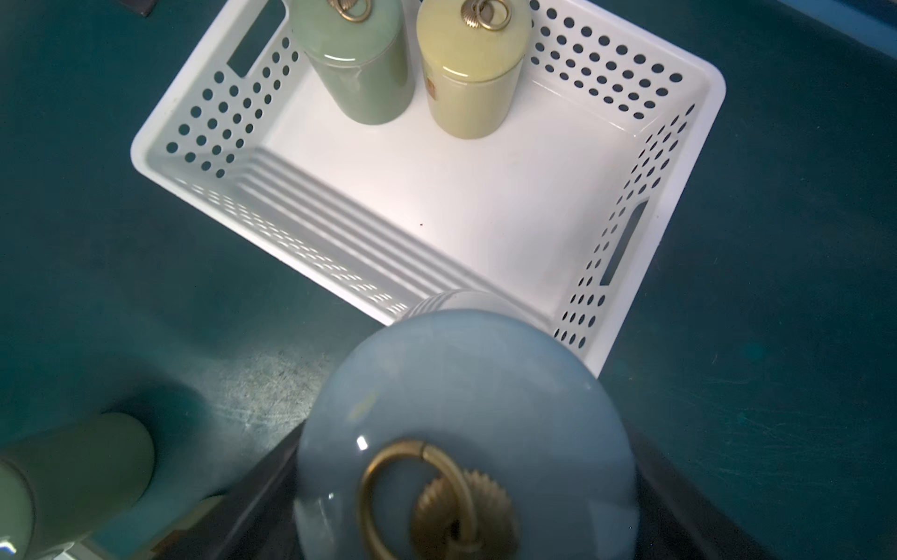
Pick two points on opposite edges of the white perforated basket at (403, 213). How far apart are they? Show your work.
Actual size ≈ 34.0 cm
Edges: (205, 35), (659, 241)
Size in the image = √((659 - 205)² + (241 - 35)²) = 499 px
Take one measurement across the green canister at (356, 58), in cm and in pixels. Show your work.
Actual size ≈ 7.0 cm
Edges: (312, 65), (408, 51)
Size in the image = √((408 - 312)² + (65 - 51)²) = 97 px
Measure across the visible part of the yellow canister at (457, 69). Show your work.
Actual size ≈ 6.8 cm
Edges: (423, 69), (520, 69)
Size in the image = 520 - 423 = 97 px
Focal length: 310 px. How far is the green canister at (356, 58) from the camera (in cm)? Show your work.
Depth = focal length × actual size / size in the image = 310 × 7.0 / 97 = 22.4 cm
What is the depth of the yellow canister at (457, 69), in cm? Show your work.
Depth = focal length × actual size / size in the image = 310 × 6.8 / 97 = 21.7 cm
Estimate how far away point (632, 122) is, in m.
0.288
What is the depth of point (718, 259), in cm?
28.8
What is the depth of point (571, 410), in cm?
7.0
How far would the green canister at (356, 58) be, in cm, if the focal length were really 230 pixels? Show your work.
Depth = focal length × actual size / size in the image = 230 × 7.0 / 97 = 16.6 cm
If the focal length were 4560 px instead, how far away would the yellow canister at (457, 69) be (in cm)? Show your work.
Depth = focal length × actual size / size in the image = 4560 × 6.8 / 97 = 319.7 cm
